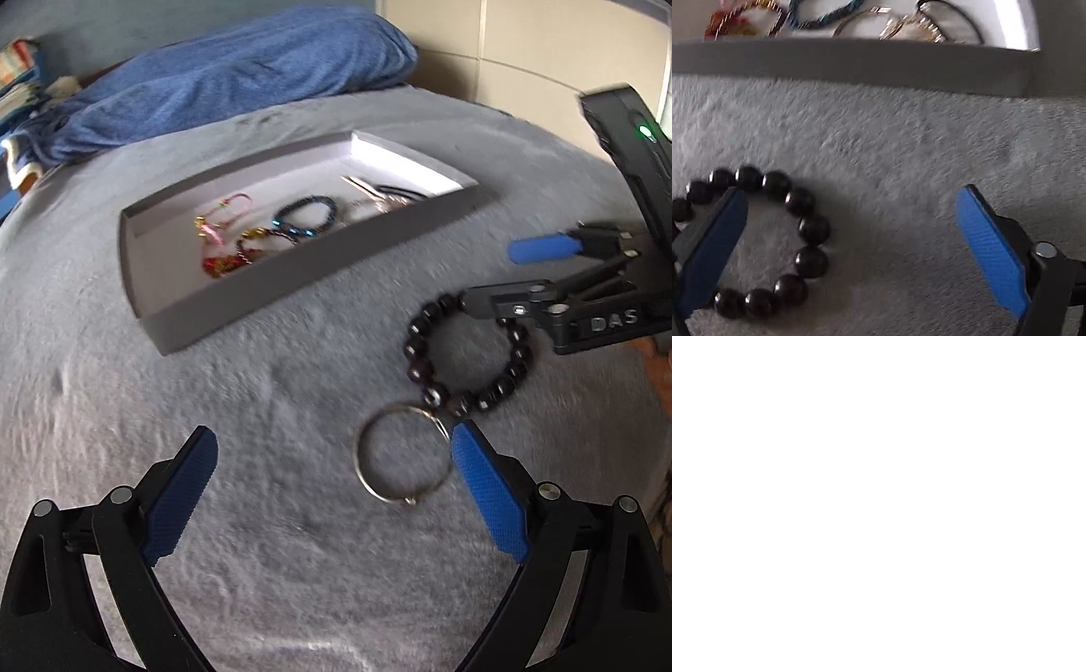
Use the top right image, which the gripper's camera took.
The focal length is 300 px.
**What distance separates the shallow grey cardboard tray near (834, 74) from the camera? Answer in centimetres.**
15.8

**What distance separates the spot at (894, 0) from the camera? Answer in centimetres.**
19.6

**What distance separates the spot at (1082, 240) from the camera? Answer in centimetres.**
11.6

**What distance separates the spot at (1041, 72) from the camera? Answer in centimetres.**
16.0

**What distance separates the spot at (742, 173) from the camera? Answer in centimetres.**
13.3

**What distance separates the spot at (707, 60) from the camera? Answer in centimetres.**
15.9

